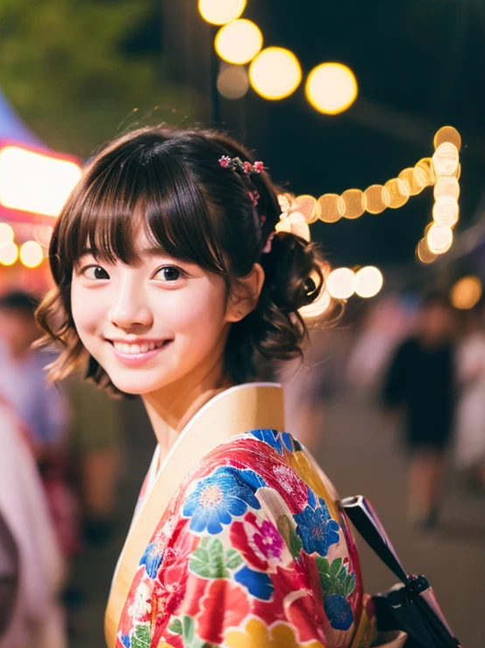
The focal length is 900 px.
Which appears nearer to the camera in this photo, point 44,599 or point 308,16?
point 44,599

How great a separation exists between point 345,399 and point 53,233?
2613cm

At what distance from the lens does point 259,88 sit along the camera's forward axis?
6.03 m

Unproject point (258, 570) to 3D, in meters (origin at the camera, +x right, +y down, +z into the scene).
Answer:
(0.03, 0.42, 1.54)

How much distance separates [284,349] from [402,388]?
21.1ft

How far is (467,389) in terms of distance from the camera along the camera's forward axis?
33.8ft

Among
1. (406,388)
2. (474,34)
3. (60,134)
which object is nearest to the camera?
(474,34)

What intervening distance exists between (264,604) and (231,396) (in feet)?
1.66

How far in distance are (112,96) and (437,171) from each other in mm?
9728

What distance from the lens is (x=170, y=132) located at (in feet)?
6.59

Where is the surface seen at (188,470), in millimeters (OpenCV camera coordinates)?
(-114, 305, 1899)

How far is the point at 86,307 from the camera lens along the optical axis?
191 centimetres

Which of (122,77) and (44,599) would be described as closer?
(44,599)

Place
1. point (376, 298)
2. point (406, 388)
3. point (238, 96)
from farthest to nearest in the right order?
point (376, 298), point (406, 388), point (238, 96)

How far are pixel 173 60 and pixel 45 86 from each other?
2.69 meters

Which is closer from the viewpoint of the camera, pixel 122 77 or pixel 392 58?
pixel 392 58

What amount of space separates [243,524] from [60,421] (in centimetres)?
497

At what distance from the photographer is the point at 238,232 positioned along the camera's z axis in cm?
193

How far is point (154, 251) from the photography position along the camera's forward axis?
5.98ft

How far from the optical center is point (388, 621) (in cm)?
205

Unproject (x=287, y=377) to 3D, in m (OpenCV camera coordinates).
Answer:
(0.16, 0.19, 3.23)

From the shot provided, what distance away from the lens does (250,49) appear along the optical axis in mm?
5485

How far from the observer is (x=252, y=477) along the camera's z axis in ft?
5.52
